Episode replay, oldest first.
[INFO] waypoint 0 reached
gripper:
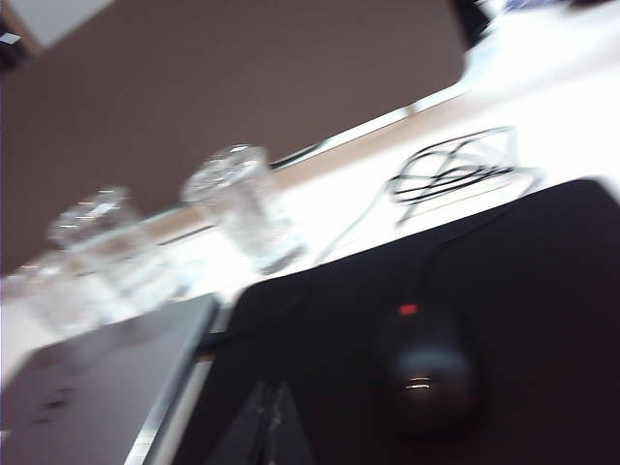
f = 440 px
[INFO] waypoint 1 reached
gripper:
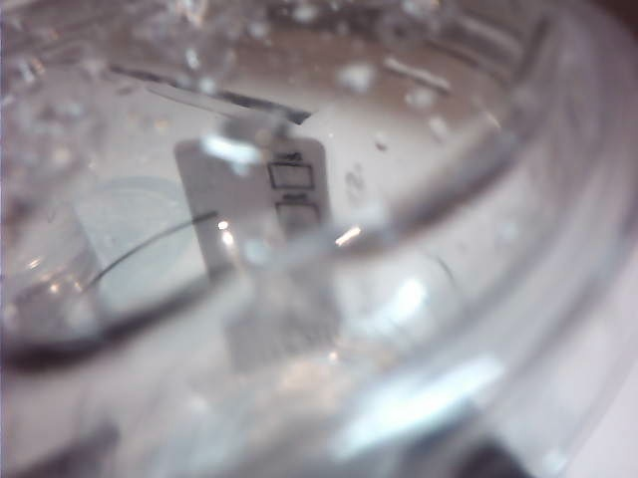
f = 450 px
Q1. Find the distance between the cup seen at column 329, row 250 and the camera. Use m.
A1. 0.225

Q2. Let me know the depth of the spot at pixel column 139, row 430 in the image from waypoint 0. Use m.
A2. 0.347

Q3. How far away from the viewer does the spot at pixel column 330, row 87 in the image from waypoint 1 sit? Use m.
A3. 0.347

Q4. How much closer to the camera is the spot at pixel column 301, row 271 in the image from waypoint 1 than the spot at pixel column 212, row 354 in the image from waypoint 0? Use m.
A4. 0.191

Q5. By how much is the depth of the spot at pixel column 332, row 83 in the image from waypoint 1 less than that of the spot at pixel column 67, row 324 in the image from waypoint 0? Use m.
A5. 0.199

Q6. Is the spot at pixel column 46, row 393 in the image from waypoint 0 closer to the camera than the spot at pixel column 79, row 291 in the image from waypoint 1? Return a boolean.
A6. False

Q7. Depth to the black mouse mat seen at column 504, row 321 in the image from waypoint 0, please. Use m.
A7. 0.282

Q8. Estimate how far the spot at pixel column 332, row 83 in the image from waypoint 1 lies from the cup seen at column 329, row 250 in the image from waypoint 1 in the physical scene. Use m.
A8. 0.178

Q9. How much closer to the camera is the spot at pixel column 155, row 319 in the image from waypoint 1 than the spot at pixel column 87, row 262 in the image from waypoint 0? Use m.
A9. 0.269

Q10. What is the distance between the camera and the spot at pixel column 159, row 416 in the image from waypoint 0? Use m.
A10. 0.351

